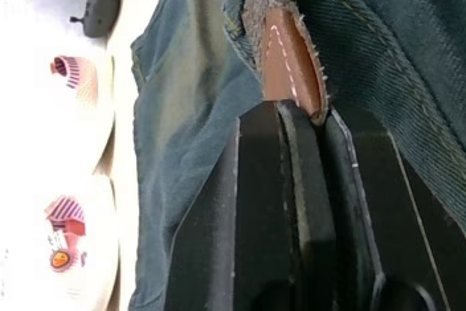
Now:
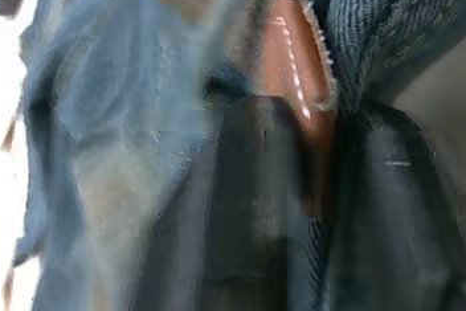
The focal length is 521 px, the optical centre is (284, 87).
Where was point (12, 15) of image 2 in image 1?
[106, 37]
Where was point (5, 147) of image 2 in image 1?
[104, 167]
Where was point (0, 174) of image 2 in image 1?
[101, 189]
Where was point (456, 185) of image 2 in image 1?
on the gripper
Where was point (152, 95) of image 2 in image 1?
hidden
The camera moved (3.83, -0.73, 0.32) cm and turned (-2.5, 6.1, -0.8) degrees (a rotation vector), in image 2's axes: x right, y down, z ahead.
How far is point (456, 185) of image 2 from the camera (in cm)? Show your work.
Same point in image 1: it moves with the camera, so can't triangulate
Depth by eye ≈ 6.7 cm
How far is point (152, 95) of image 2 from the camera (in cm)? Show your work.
Same point in image 1: hidden, so can't triangulate
Depth by eye ≈ 22.6 cm
